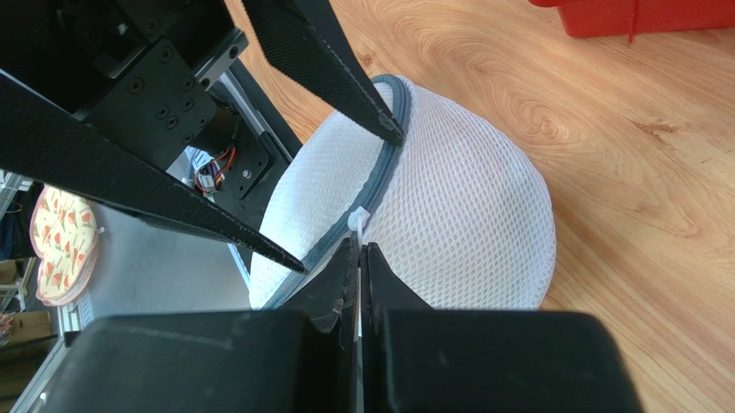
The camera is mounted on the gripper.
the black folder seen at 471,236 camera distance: no black folder in this image
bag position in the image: 465,198
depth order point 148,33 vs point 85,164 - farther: point 148,33
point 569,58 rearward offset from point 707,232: 6.2 centimeters
